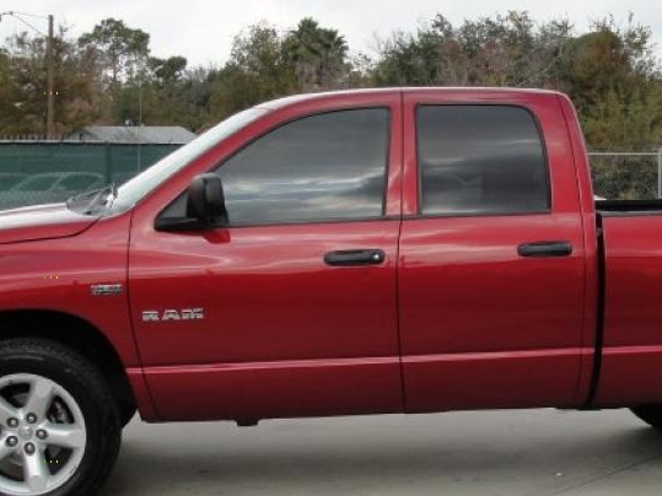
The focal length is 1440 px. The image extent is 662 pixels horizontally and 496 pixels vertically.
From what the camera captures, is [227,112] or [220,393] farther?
[227,112]

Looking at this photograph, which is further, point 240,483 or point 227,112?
point 227,112

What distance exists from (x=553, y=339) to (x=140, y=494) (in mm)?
2200

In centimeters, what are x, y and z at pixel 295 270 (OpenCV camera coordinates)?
(-16, 10, 653)

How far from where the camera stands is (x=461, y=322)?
6.59m

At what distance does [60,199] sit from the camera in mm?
14563

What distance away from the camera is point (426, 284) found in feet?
21.5

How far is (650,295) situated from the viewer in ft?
21.9

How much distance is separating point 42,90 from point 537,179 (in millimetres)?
56118

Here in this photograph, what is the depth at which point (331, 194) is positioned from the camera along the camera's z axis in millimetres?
6711

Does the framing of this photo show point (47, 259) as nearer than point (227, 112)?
Yes

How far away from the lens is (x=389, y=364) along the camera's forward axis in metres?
6.59

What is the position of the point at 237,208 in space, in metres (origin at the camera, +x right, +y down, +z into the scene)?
(-0.43, -0.18, 6.68)

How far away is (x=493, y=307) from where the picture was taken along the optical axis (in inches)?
260

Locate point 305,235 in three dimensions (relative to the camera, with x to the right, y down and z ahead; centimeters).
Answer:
(-12, -6, 659)

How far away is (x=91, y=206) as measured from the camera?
7103 millimetres

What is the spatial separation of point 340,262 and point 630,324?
1397 mm

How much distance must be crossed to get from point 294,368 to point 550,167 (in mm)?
1535

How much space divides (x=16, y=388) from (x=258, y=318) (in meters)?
1.16

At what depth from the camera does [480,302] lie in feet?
21.6

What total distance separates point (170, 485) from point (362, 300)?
1.58 metres
